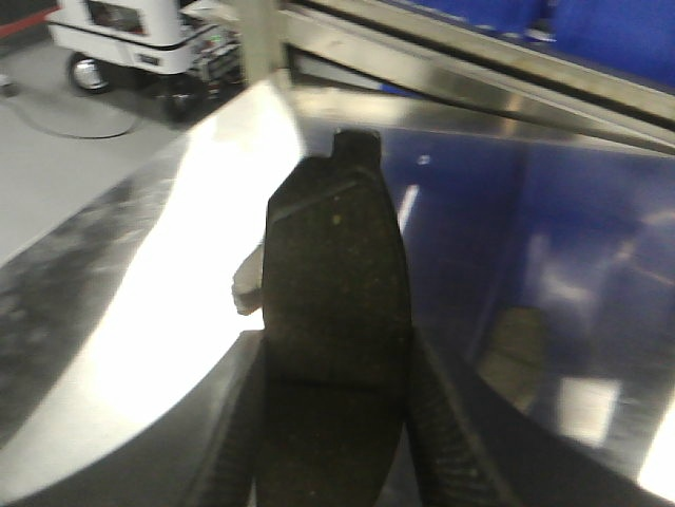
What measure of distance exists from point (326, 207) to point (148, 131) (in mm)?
2260

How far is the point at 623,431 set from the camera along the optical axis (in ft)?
1.06

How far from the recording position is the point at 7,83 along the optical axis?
241.9 cm

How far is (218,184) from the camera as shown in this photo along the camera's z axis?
1.662ft

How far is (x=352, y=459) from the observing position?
116 mm

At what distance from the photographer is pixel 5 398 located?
343 millimetres

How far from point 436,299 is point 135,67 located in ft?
6.85

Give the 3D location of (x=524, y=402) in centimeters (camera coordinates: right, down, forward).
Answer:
(12.0, 10.6, 33.6)

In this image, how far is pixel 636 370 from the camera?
35.3 cm

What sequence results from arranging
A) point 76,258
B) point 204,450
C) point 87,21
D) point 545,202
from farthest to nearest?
point 87,21, point 545,202, point 76,258, point 204,450

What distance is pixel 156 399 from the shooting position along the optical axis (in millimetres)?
339

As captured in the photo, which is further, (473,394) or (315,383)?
(315,383)

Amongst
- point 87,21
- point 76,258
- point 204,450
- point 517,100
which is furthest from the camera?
point 87,21

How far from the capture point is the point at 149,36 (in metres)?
1.97

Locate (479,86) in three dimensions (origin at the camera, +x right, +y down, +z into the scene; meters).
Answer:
(0.163, -0.174, 0.604)

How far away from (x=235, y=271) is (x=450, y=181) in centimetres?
23.1

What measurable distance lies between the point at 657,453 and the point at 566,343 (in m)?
0.08

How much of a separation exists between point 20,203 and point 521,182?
72.56 inches

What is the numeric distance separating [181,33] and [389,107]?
165.2 centimetres

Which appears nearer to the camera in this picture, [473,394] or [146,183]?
[473,394]

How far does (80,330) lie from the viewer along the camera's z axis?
0.38 m

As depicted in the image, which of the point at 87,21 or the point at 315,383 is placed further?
the point at 87,21

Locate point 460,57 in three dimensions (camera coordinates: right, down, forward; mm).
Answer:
(149, -218, 636)
